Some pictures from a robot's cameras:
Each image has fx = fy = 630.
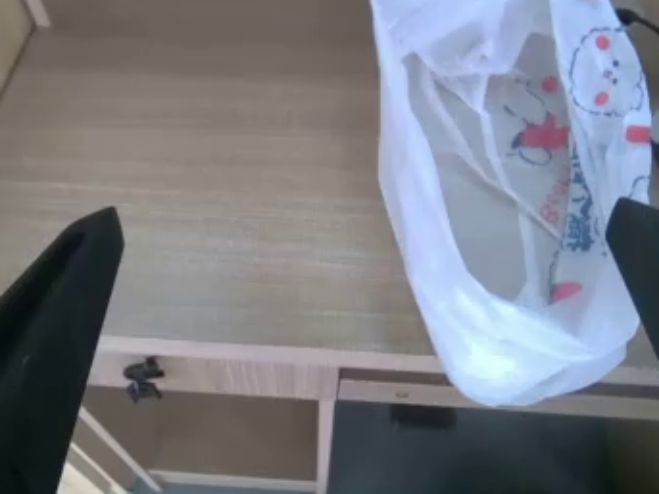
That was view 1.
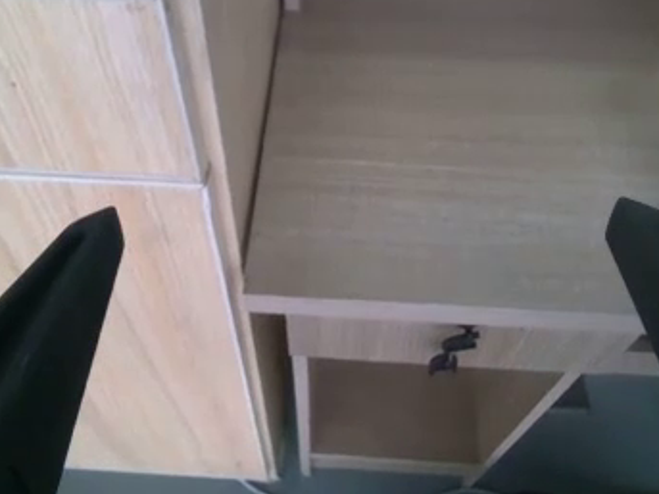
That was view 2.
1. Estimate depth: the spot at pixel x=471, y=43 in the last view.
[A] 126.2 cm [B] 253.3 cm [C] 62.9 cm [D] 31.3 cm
C
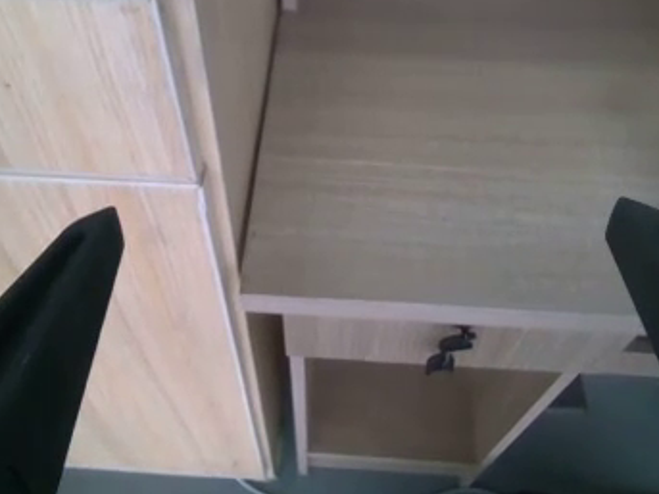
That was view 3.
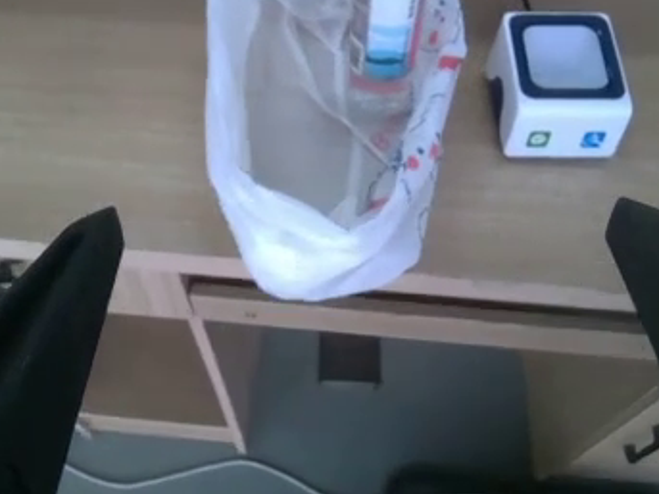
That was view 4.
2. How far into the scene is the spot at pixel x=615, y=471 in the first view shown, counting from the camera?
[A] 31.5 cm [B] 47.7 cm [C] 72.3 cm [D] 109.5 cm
D
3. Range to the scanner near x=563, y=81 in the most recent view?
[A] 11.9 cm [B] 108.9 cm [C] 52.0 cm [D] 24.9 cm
C
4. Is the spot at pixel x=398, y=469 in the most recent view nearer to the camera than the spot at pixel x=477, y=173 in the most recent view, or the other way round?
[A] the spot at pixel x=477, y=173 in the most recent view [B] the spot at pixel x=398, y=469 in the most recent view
A
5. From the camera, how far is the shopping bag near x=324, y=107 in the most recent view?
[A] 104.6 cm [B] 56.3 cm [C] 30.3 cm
B
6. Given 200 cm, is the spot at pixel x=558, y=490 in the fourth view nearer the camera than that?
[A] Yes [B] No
A
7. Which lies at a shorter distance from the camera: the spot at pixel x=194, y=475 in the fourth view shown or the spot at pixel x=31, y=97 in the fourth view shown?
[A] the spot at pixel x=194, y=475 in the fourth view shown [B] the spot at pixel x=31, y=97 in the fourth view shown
B
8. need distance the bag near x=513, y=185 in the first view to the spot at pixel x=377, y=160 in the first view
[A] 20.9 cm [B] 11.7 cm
B
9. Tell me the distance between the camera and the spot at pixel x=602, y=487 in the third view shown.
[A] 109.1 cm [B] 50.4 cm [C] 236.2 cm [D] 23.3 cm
A
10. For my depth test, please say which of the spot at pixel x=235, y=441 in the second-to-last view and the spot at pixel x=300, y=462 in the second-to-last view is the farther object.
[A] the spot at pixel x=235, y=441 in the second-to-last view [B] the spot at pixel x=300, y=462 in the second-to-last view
B
